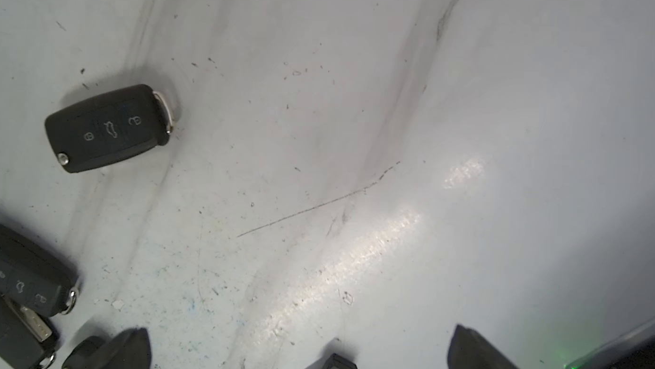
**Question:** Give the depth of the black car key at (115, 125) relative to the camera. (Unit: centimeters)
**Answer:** 16.3 centimeters.

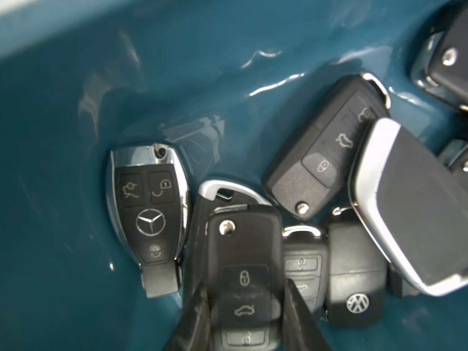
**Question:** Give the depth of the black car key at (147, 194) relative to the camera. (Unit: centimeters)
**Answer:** 8.5 centimeters.

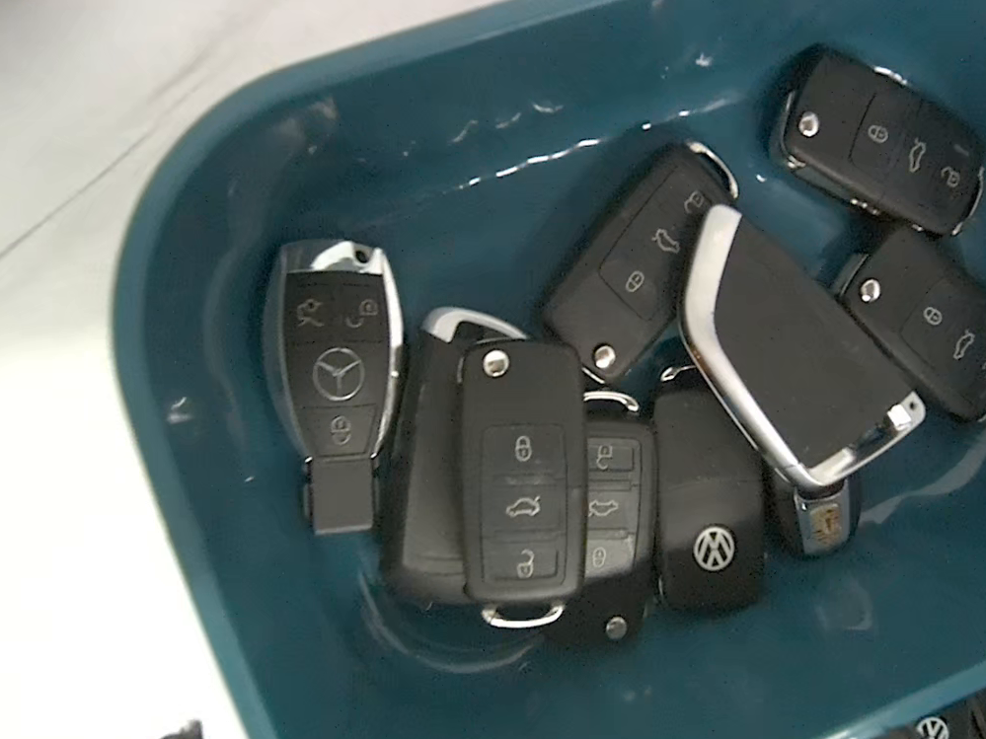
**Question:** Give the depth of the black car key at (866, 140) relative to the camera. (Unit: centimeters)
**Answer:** 18.8 centimeters.

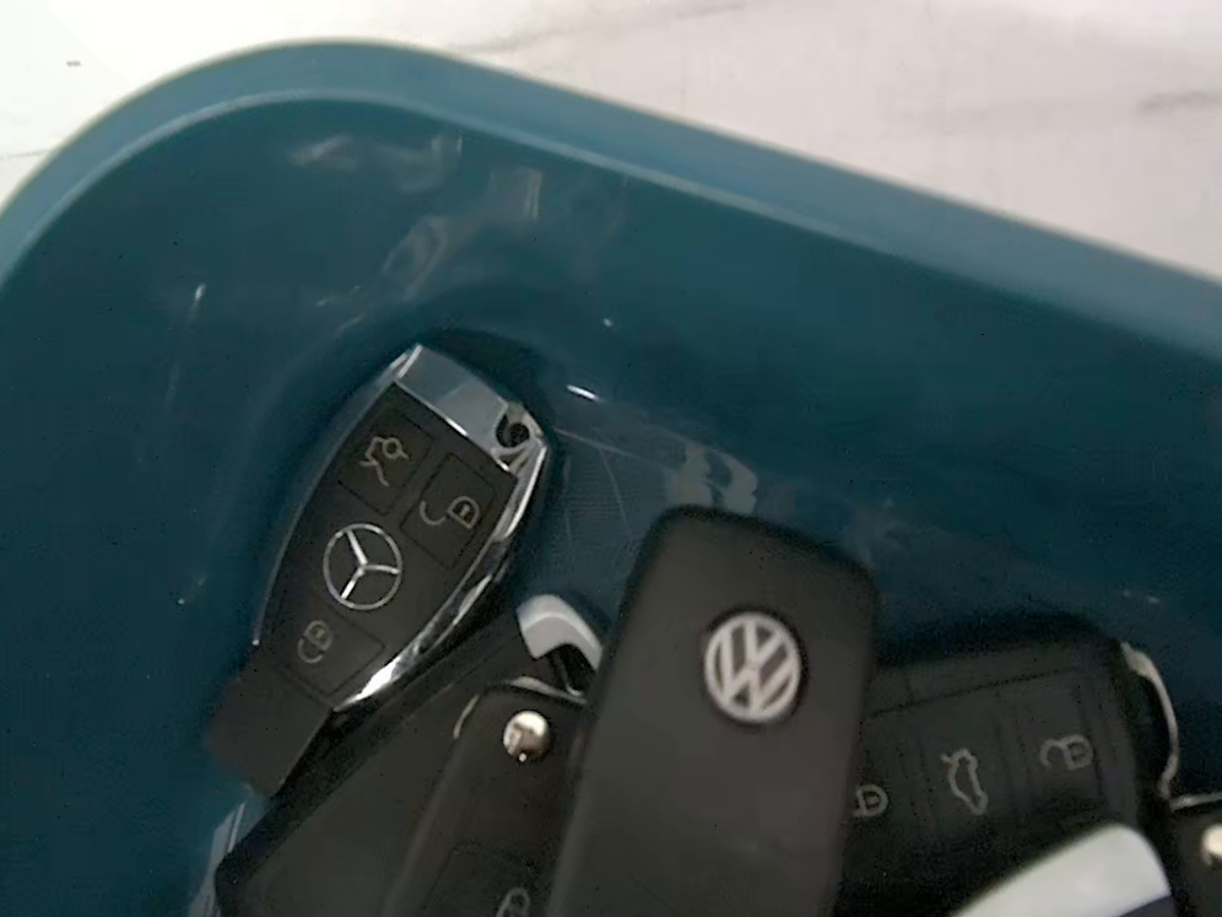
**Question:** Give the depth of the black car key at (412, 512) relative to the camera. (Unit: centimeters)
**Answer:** 12.7 centimeters.

